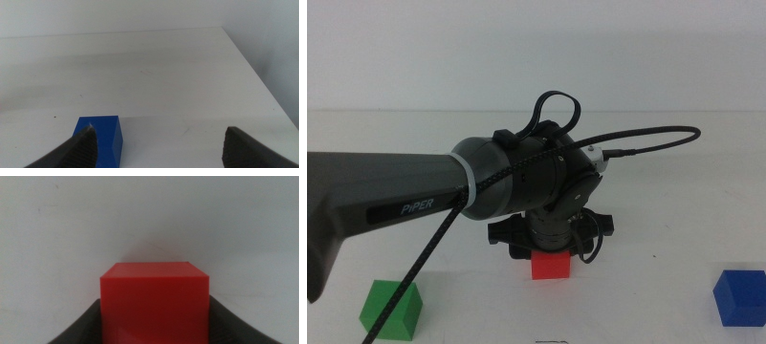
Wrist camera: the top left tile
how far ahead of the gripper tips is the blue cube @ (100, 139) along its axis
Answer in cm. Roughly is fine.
11
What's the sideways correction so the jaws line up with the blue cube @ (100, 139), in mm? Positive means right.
-64
